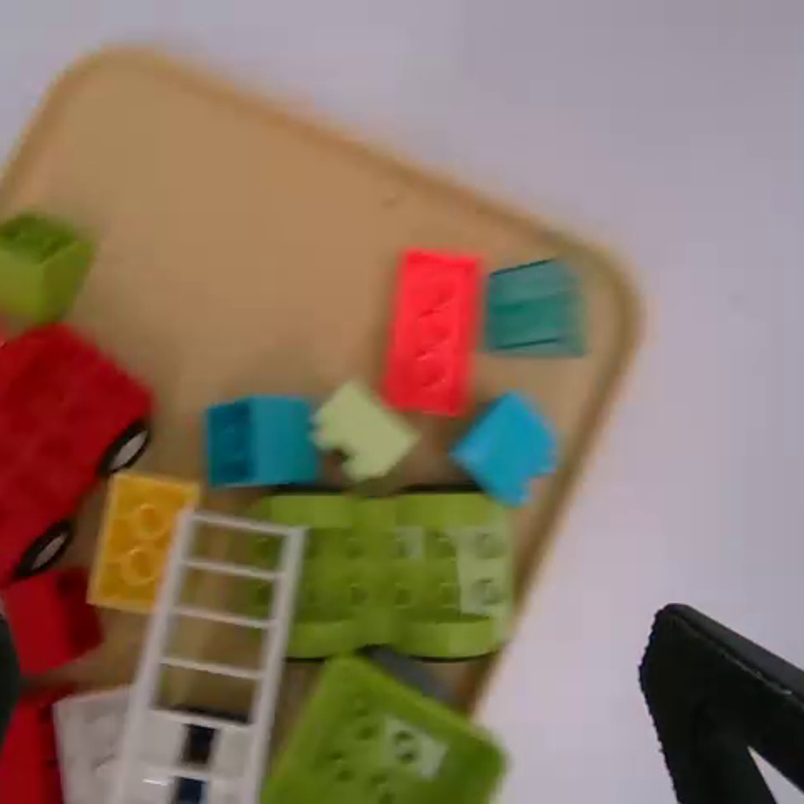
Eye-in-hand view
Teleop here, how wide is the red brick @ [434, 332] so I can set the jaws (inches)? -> Approximately 1.3 in
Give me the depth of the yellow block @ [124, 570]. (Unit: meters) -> Approximately 0.235 m
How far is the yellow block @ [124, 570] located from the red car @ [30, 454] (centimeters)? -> Approximately 5.5 cm
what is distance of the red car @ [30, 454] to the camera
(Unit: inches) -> Approximately 9.5 in
